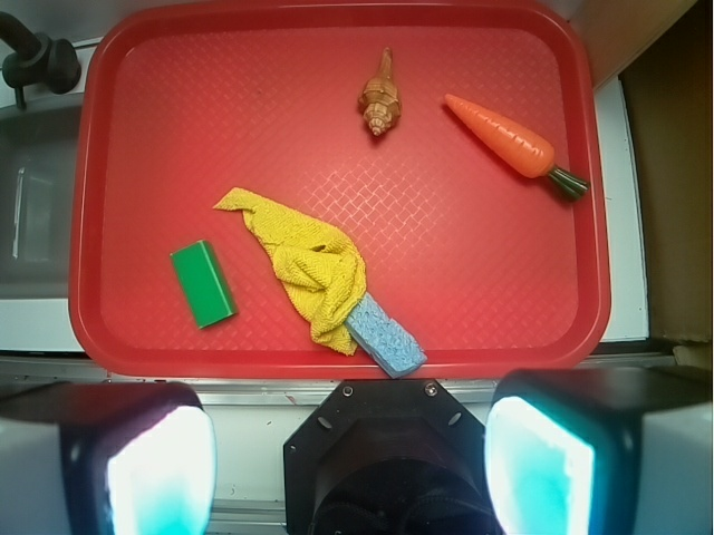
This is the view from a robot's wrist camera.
The camera is separated from the blue sponge at pixel 388,341 by 25 cm.
The camera is separated from the green block at pixel 202,285 by 27 cm.
The camera is separated from the carrot at pixel 504,139 by 27 cm.
The camera is separated from pixel 228,178 by 29 cm.
The camera is separated from pixel 222,171 by 29 cm.
The camera is separated from the tray at pixel 102,166 by 29 cm.
